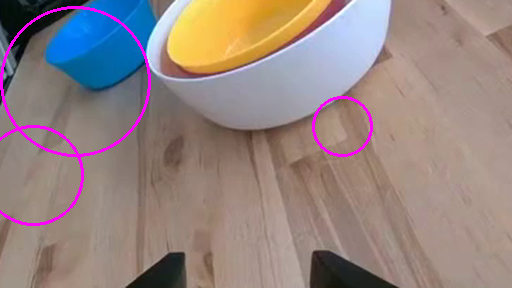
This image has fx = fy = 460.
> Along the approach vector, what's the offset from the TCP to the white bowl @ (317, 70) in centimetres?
15.3
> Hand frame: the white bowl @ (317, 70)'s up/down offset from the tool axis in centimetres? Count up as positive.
3.1
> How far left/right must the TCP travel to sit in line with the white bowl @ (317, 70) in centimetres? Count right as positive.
4.8
